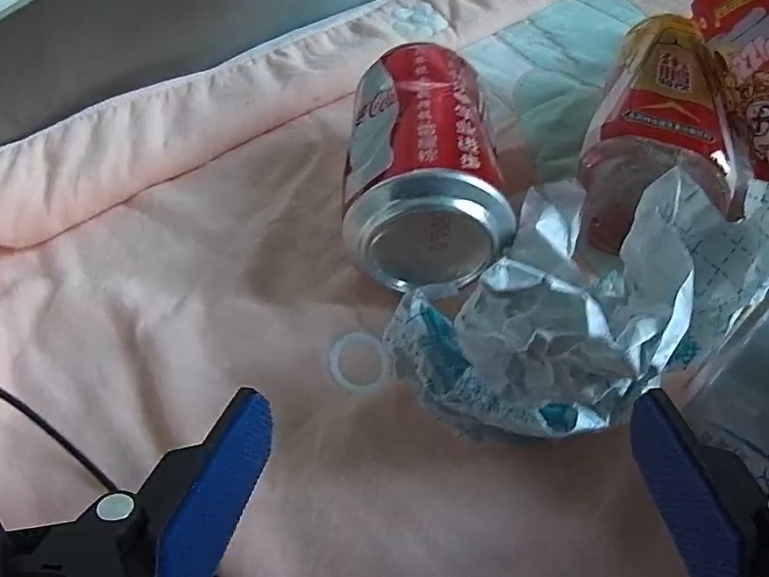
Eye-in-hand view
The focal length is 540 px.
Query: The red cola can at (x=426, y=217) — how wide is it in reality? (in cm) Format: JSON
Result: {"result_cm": 5.8}
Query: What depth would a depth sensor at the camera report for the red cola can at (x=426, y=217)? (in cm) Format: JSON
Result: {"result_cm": 18.4}
